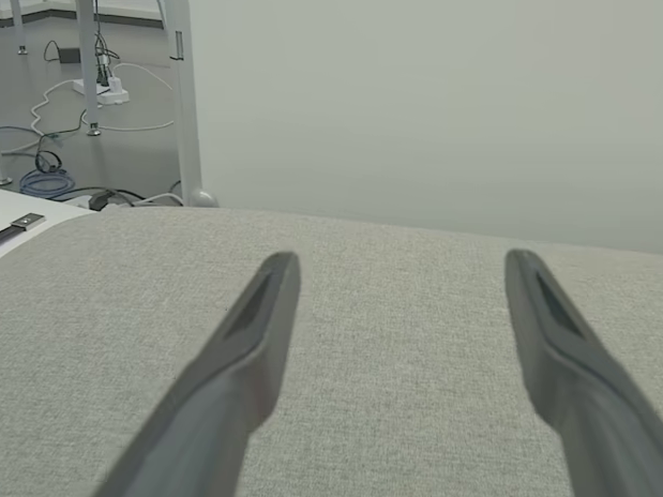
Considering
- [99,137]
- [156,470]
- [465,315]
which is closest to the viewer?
[156,470]

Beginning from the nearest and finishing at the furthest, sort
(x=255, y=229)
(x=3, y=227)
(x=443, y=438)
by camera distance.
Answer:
(x=443, y=438), (x=255, y=229), (x=3, y=227)

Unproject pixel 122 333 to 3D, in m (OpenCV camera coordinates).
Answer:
(-0.124, 0.051, 0.326)

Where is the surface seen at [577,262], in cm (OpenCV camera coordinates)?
(20.4, 1.2, 41.7)

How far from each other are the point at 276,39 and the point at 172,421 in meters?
0.61

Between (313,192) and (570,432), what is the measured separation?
658mm

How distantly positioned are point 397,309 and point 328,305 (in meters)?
0.05

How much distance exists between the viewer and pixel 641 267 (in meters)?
0.42

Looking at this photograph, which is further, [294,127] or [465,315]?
[294,127]

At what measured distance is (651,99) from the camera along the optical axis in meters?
0.57

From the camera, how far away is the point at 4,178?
1281 mm

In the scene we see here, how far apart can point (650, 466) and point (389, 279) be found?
31.6cm

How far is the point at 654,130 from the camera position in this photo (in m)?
0.58

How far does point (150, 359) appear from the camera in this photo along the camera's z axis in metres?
0.31

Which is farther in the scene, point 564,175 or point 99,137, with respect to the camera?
point 99,137

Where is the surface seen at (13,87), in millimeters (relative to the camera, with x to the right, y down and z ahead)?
(-1130, -578, 1925)

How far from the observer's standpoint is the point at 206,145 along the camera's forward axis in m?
0.71

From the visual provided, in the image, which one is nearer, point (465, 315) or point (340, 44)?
point (465, 315)

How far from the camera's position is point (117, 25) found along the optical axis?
2926 mm

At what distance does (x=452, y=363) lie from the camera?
0.30 metres

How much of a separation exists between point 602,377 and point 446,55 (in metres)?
0.58

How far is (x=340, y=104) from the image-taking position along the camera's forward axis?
25.41 inches

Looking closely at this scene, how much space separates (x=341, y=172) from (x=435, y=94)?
16.1cm
